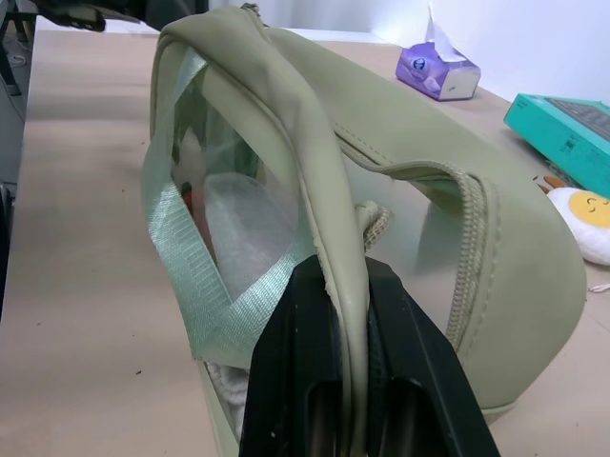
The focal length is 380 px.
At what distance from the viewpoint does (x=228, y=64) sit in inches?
5.14

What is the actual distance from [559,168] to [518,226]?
1.607 ft

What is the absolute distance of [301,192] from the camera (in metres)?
0.09

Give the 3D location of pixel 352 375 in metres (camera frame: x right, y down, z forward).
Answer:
(0.009, 0.025, 0.064)

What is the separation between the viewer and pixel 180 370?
0.21m

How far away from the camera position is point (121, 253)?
27.1 cm

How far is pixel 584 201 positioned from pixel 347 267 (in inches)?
14.63

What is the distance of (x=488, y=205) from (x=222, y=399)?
0.545ft

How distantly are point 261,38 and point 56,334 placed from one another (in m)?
0.20

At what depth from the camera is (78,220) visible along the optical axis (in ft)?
0.95

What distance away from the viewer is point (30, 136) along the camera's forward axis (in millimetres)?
369

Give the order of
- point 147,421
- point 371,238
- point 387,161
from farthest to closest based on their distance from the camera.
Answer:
point 147,421 > point 387,161 > point 371,238

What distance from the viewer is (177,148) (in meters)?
0.19

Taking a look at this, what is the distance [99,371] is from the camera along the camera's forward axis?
20.3 centimetres

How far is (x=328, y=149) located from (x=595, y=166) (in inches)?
18.32

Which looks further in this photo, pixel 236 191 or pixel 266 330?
pixel 236 191

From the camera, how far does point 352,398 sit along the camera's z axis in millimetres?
64

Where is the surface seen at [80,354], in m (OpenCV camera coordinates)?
(-0.123, 0.071, 0.209)

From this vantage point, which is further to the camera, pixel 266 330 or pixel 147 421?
pixel 147 421

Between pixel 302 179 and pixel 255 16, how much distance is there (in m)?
0.09

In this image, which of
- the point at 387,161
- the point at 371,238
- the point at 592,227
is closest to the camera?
the point at 371,238

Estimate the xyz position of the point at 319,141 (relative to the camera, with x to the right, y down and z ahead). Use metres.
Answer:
(0.005, -0.022, 0.094)

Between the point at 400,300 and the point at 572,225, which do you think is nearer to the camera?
the point at 400,300
